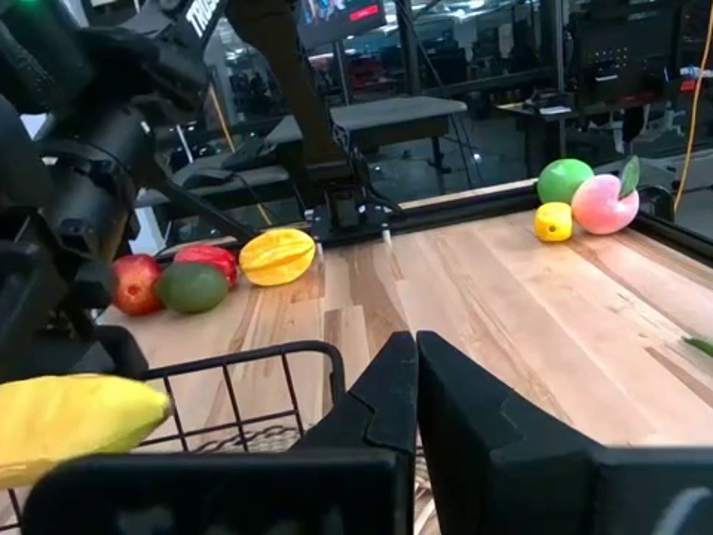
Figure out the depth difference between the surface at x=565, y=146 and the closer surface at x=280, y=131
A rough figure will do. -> around 214 cm
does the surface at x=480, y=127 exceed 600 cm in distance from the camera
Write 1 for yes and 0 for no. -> 0
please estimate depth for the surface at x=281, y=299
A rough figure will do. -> around 61 cm
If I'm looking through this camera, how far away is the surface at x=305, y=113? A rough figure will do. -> around 62 cm
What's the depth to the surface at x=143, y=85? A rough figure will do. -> around 24 cm
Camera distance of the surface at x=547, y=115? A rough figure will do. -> around 233 cm
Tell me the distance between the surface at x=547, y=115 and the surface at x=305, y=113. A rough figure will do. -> around 206 cm
